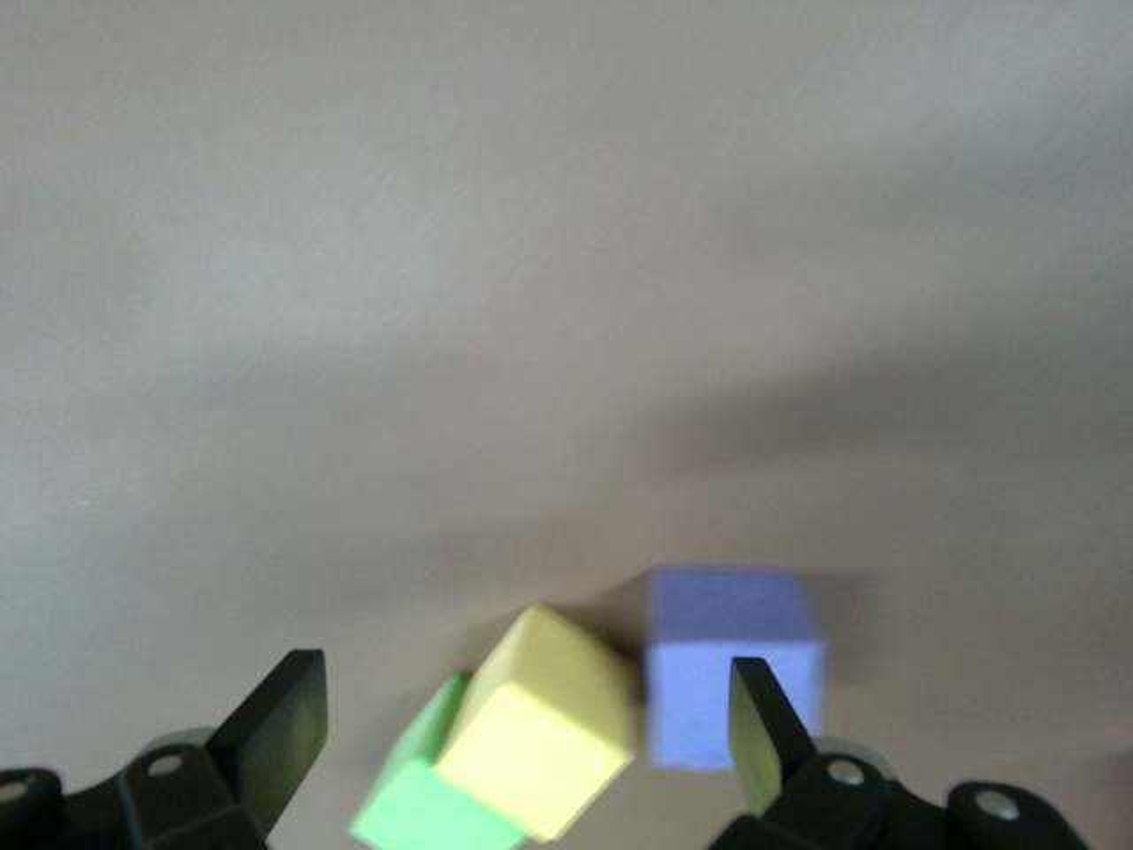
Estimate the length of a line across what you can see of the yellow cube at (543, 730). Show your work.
Actual size ≈ 8.2 cm
Edges: (493, 807), (601, 644)
Size in the image = √((601 - 493)² + (807 - 644)²) = 196 px
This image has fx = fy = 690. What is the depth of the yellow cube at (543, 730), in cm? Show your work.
Depth = focal length × actual size / size in the image = 690 × 8.2 / 196 = 28.9 cm
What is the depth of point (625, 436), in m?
0.299
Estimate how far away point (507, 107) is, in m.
0.266
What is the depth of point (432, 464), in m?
0.315
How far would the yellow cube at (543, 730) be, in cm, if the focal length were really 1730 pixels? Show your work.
Depth = focal length × actual size / size in the image = 1730 × 8.2 / 196 = 72.4 cm
